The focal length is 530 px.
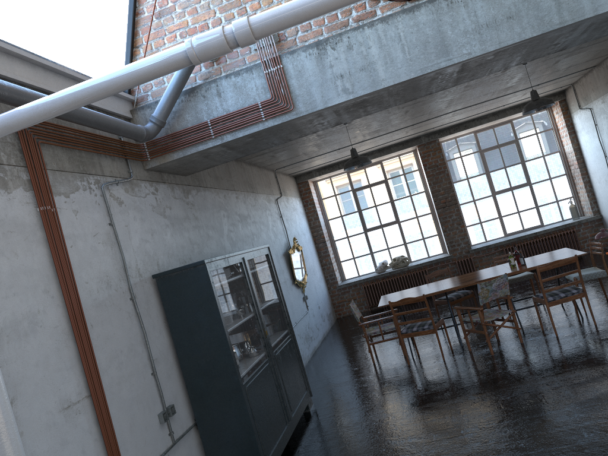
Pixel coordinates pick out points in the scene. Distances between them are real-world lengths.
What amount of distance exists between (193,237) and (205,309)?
1612 mm

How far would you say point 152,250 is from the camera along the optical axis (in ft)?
17.6

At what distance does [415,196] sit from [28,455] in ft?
39.5

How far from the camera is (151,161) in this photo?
5.68 meters

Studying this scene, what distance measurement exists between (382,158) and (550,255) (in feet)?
20.8

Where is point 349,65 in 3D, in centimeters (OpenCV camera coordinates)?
(45, -161, 523)

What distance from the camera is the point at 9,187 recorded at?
12.0 feet

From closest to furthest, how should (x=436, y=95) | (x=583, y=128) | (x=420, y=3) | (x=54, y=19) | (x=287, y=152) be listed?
1. (x=54, y=19)
2. (x=420, y=3)
3. (x=436, y=95)
4. (x=287, y=152)
5. (x=583, y=128)

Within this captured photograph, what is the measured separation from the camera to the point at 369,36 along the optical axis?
519 cm

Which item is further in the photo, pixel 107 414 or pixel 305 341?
pixel 305 341

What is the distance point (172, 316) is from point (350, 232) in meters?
9.69

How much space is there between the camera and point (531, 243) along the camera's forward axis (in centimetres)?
1263

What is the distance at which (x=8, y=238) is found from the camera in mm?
3526

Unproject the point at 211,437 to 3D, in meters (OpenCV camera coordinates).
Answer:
(-0.89, 2.02, 5.08)

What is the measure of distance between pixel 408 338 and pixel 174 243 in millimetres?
4176

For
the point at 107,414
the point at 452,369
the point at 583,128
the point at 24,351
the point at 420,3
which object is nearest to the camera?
the point at 24,351

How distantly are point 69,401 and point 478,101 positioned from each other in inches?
370

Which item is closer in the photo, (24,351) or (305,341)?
(24,351)

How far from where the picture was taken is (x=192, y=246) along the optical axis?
635 cm

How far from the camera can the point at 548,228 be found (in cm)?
1273

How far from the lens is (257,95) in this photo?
5427mm

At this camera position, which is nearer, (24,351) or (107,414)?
(24,351)

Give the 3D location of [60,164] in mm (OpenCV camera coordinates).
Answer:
(-1992, -522, 4303)
